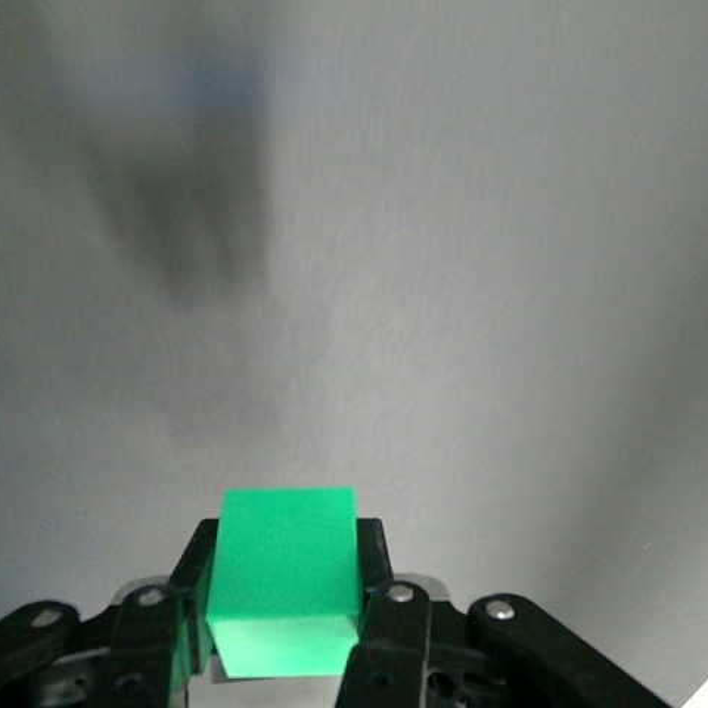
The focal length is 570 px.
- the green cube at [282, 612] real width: 3.3 cm
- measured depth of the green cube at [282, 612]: 12.3 cm
